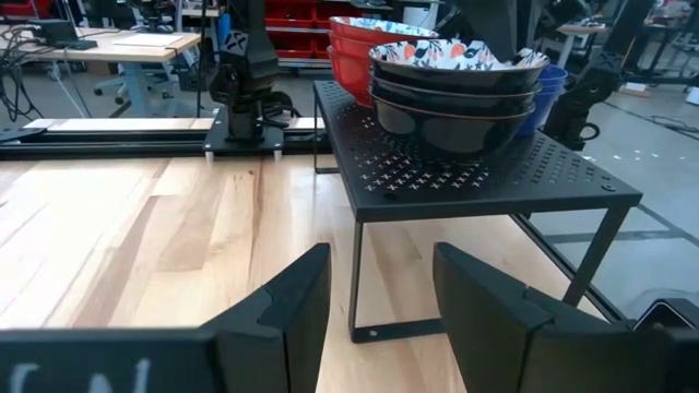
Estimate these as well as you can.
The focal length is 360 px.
Prompt: how far is the patterned bowl near 418,71 in front of gripper along the direction its pointing
(Unit: inches)
Response: 4.9

Prompt: In the gripper's own frame, where vertically is the patterned bowl near 418,71 compared with the gripper's line of pointing? (Unit: inches) Positive means down.
Response: -2.2

Prompt: Side of the patterned bowl near 418,71 with respect to the end effector: left or right?
Response: right

